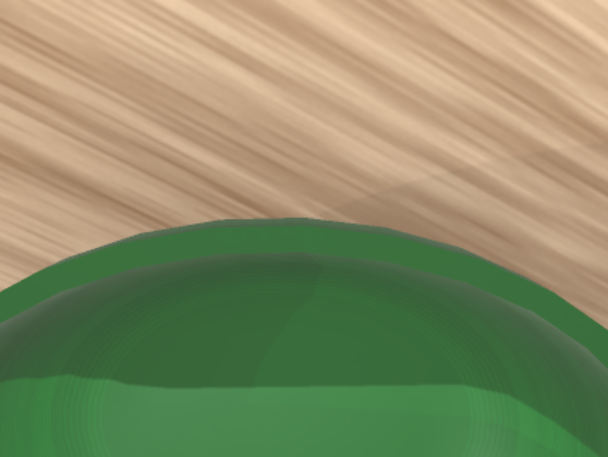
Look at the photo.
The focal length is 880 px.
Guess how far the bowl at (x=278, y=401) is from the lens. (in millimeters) Approx. 119 millimeters.
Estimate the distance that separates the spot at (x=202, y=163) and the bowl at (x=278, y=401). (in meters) Approx. 0.036 meters.
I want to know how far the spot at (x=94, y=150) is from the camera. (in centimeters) Approx. 10.1 centimeters.
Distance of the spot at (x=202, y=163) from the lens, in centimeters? Approx. 10.2 centimeters.
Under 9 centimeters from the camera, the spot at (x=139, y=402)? No.
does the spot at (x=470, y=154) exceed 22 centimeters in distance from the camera No.
